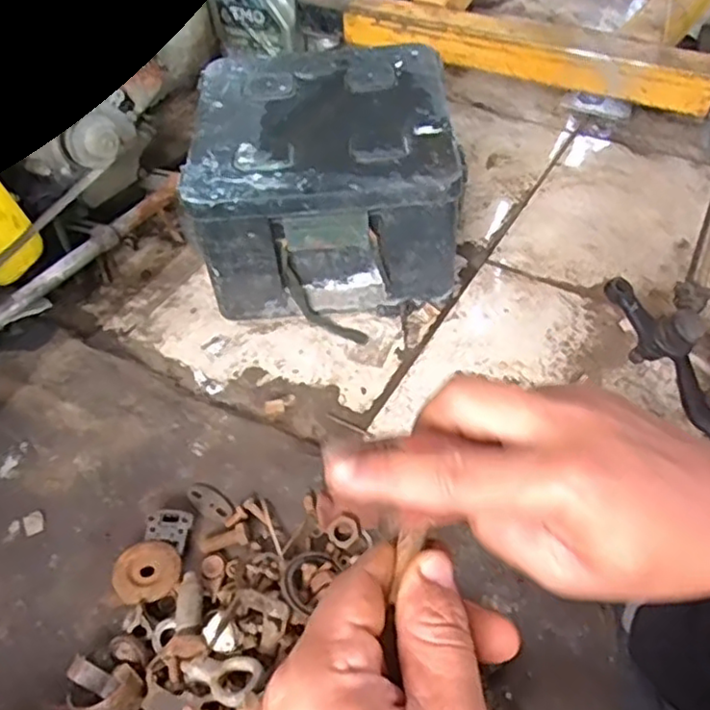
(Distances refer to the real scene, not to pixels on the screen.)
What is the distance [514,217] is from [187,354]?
0.568m

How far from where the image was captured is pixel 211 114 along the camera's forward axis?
2.971 feet

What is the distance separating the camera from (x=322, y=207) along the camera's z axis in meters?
0.820

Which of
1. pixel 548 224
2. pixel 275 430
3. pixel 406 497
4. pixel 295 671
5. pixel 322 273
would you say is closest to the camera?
pixel 295 671

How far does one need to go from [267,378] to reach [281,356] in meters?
0.040

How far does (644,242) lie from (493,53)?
41.4 cm

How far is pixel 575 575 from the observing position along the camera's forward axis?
0.238 meters

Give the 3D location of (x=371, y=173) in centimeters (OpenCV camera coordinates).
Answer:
(2.1, -22.7, 82.3)

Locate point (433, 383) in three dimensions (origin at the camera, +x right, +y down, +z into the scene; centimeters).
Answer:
(10.5, 3.8, 88.3)

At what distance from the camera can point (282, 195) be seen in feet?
2.637

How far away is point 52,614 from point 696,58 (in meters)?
1.150

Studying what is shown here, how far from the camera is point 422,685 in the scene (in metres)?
0.197

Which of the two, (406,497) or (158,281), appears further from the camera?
(158,281)

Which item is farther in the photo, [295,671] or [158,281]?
[158,281]

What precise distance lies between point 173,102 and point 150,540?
916 millimetres

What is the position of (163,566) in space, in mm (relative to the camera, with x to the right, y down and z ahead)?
(-207, 228, 708)

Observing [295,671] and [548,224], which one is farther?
[548,224]

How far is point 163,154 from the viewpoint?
3.858ft

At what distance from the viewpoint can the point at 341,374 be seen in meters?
0.906

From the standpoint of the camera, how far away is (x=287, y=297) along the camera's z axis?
0.953 m

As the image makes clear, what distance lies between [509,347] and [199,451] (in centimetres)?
43.6

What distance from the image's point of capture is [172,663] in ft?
2.122

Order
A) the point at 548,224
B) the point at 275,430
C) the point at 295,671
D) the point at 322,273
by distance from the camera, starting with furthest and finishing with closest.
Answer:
1. the point at 548,224
2. the point at 322,273
3. the point at 275,430
4. the point at 295,671
